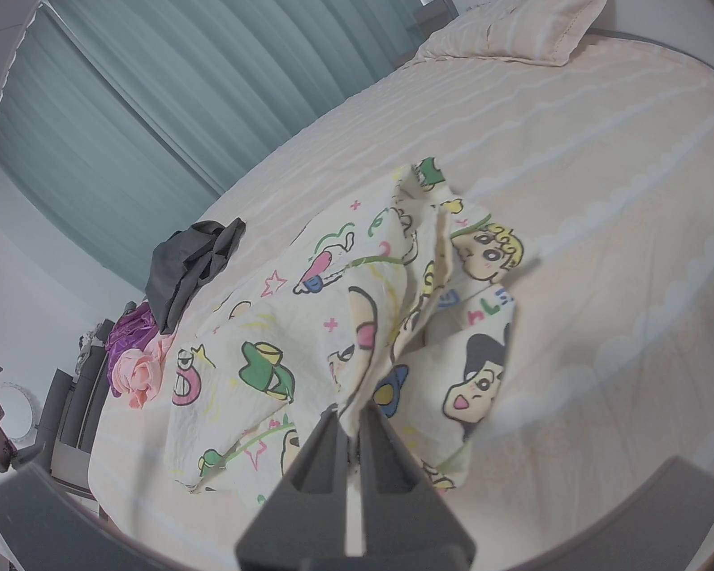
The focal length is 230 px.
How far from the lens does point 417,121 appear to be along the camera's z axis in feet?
1.058

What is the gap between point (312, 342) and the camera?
11.2cm

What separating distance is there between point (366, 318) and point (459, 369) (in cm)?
5.0

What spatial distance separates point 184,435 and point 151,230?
84.89 inches

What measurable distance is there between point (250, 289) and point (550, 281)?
0.752 feet

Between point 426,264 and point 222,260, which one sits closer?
point 426,264

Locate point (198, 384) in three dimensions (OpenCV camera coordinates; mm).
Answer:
(-105, 67, 128)

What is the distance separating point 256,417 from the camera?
117 millimetres

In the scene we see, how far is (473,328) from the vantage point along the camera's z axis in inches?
4.11

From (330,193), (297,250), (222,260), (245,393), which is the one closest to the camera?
(245,393)

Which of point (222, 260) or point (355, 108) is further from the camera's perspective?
point (355, 108)

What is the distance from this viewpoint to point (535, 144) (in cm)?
16.7

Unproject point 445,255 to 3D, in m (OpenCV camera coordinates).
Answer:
(0.044, -0.015, 0.112)

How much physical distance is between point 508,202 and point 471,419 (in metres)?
0.152

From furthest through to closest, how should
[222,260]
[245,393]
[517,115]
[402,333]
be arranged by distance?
1. [222,260]
2. [517,115]
3. [245,393]
4. [402,333]

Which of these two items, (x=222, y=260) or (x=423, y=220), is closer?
(x=423, y=220)

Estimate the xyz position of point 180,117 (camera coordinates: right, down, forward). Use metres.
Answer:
(-1.077, -1.037, 0.993)

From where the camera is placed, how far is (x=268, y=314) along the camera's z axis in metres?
0.123

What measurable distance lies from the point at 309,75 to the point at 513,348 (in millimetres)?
1567

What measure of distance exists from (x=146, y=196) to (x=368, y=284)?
2.083 m

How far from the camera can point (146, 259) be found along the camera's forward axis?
1.652 m

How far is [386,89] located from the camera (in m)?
0.626

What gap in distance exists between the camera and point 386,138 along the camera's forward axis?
340 millimetres
